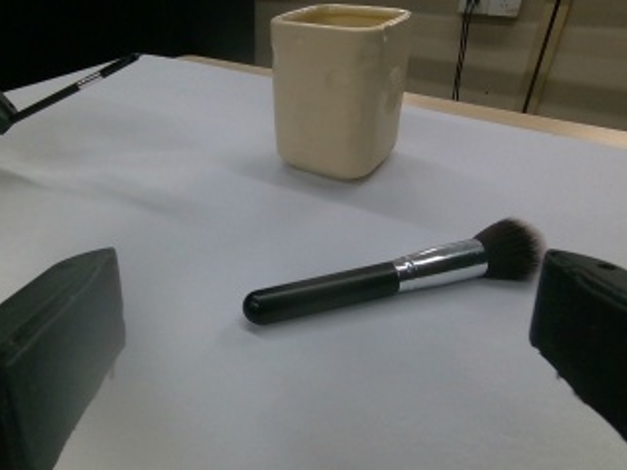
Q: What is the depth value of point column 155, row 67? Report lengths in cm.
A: Approximately 57.6 centimetres.
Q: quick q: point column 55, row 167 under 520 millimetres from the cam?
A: yep
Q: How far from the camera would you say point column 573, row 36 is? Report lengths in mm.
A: 1232 millimetres from the camera.
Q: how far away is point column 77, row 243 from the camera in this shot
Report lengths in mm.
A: That's 262 millimetres.
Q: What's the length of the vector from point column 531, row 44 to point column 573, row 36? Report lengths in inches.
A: Roughly 4.0 inches.
